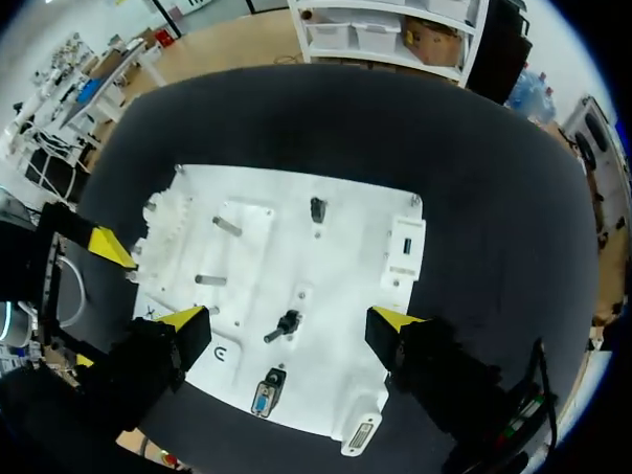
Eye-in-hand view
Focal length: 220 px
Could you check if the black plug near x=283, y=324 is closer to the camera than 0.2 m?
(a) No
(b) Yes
(b) Yes

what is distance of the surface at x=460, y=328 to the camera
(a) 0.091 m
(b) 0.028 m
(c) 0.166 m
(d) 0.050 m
(c) 0.166 m

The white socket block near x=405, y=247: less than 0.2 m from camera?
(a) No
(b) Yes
(b) Yes

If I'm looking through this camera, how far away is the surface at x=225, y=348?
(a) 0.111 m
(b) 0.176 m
(b) 0.176 m

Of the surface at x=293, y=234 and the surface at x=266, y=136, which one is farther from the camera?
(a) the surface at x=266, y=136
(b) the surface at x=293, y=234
(a) the surface at x=266, y=136

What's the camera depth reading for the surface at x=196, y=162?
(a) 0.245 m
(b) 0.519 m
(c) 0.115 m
(a) 0.245 m

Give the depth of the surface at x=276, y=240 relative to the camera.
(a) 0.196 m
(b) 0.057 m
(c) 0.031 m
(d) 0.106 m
(a) 0.196 m

